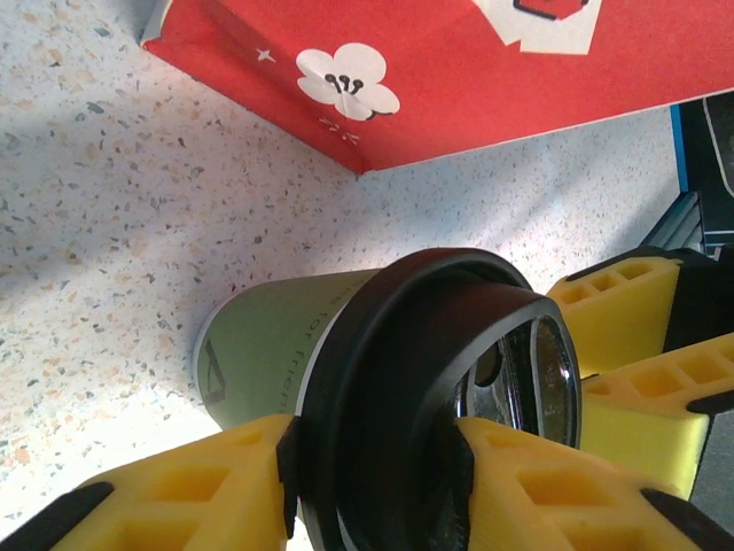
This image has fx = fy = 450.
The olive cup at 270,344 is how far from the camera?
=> 12 centimeters
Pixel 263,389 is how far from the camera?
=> 12 centimeters
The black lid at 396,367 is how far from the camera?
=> 9 centimeters
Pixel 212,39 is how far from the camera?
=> 15 centimeters
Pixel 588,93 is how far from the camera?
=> 12 centimeters
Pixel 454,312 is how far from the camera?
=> 9 centimeters
